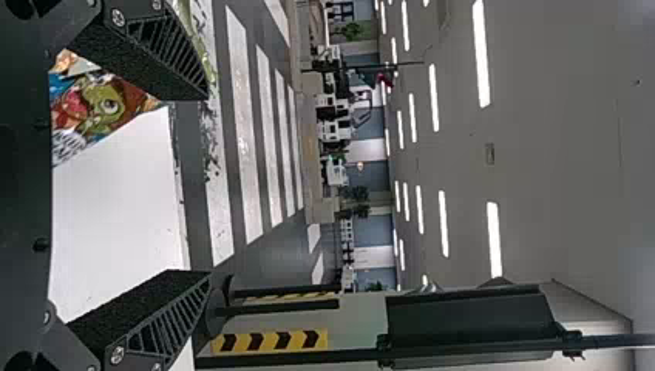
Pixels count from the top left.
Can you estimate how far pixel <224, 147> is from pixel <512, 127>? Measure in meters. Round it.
2.8
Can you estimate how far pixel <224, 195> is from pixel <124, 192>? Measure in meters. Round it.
2.3
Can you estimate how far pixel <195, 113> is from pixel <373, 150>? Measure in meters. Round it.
10.8
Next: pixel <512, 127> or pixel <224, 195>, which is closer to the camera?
pixel <224, 195>
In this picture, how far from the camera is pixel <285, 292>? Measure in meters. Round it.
2.7
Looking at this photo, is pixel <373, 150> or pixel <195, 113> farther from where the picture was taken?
pixel <373, 150>
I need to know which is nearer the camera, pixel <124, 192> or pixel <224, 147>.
pixel <124, 192>
